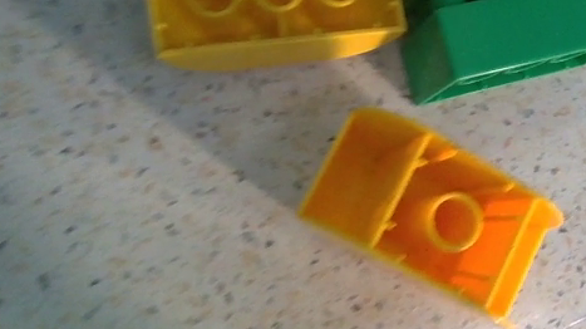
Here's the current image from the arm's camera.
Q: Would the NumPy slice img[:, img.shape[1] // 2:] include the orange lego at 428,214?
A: yes
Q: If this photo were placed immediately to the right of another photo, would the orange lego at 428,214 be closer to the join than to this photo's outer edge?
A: no
